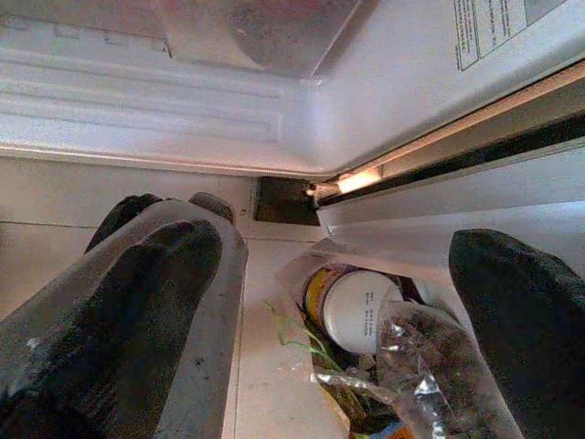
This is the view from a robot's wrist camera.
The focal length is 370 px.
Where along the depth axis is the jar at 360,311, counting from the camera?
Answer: ~14.4 inches
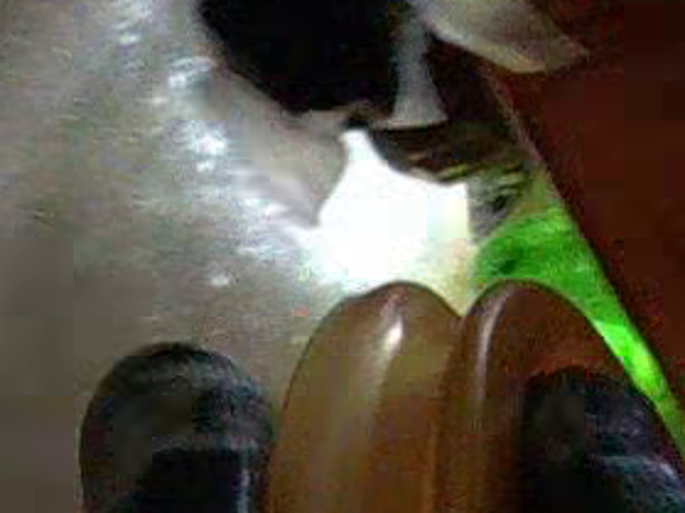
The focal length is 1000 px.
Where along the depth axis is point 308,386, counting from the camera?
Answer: ~3.7 inches
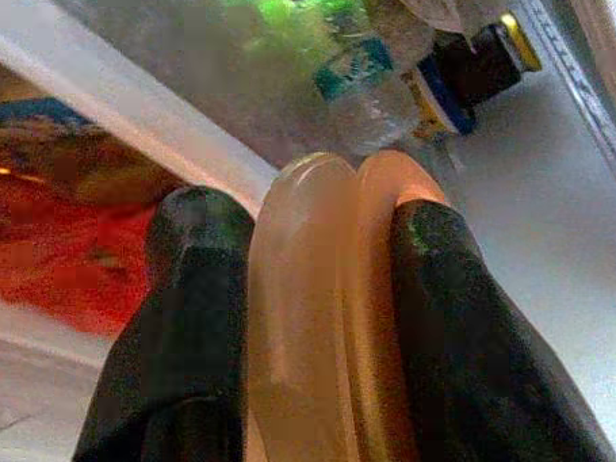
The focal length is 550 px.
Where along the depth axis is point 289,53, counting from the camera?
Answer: ~15.2 inches
